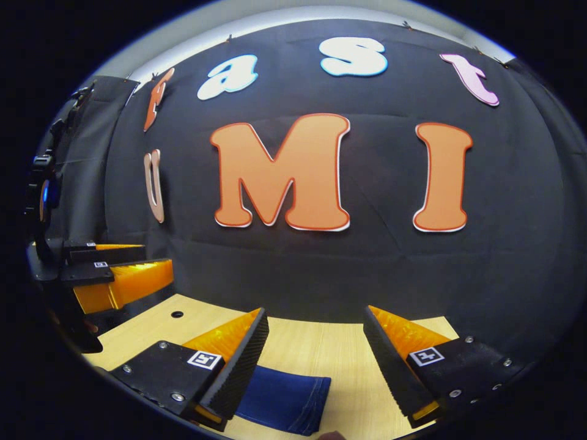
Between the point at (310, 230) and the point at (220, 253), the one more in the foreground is the point at (310, 230).
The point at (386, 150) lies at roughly 38.9 centimetres from the camera.
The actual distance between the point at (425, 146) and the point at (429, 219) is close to 20.0 centimetres.
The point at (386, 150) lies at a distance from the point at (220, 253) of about 56.2 centimetres.
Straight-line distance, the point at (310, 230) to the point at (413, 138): 36.2 centimetres.
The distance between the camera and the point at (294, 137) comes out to 43.0 centimetres.
